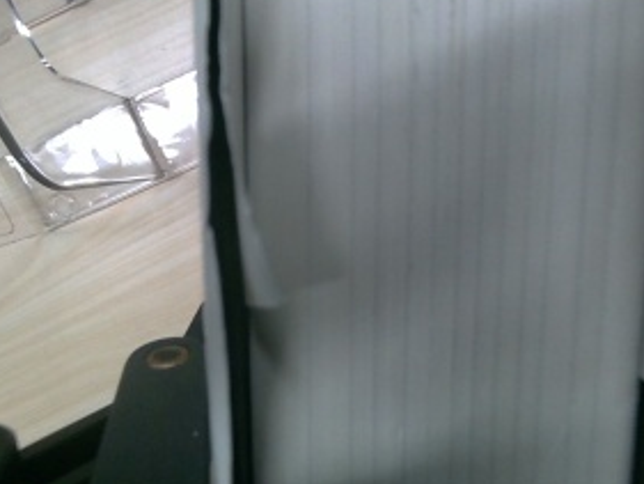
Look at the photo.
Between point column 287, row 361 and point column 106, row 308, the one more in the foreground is point column 287, row 361.
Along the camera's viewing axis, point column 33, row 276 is 28.5 cm out.
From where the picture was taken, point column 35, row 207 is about 27.7 cm away.
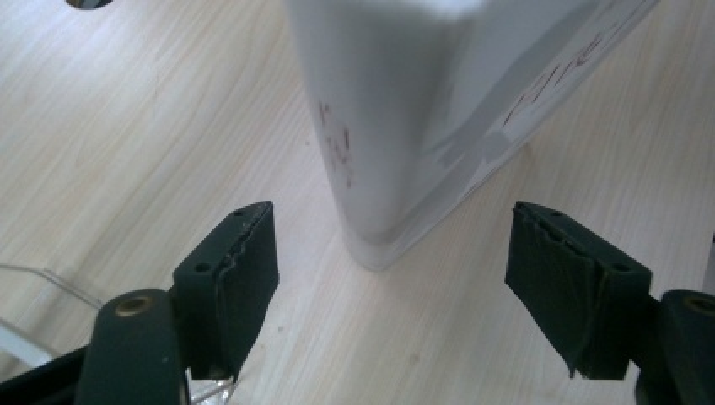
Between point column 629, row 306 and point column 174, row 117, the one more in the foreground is point column 629, row 306.
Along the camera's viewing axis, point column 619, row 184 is 25.7 cm out.
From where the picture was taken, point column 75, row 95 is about 27.9 cm away.
